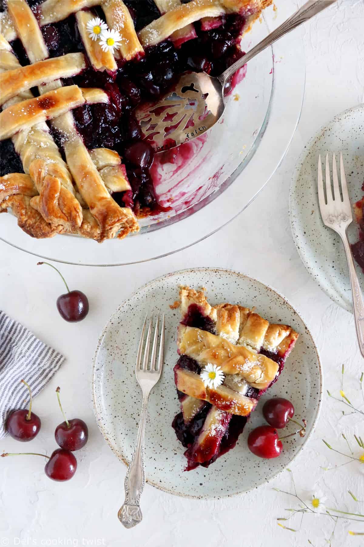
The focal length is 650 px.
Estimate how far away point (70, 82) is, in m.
0.426
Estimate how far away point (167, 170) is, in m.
0.475
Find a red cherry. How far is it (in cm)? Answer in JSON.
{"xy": [71, 431], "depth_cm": 52.5}
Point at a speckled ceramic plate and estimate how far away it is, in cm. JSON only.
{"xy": [165, 399], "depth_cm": 52.3}
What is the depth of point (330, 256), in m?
0.523
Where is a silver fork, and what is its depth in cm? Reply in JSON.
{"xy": [137, 457], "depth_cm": 50.4}
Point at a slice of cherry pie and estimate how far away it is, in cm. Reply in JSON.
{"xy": [239, 369], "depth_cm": 48.6}
